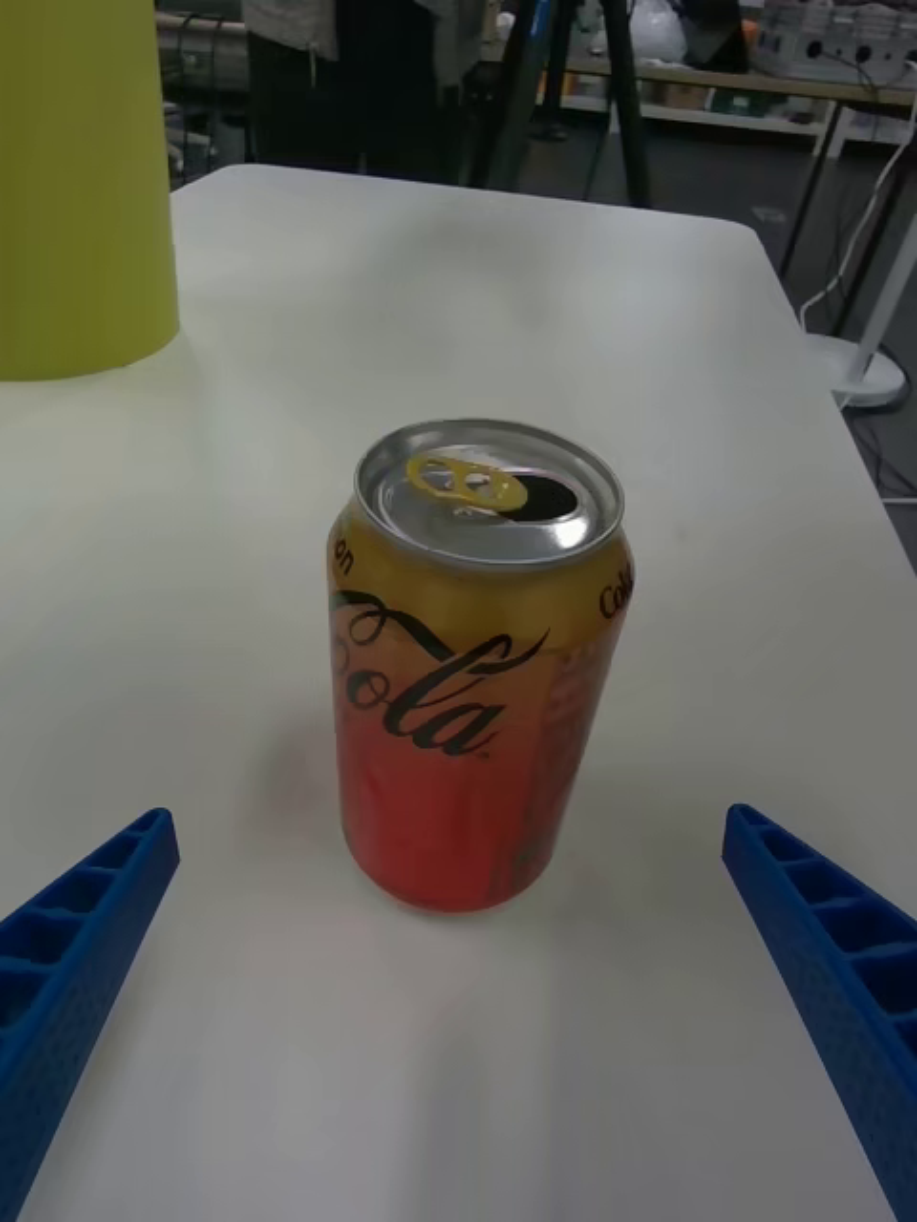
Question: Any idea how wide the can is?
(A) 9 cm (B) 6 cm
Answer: B

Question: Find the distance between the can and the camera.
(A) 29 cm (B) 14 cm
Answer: B

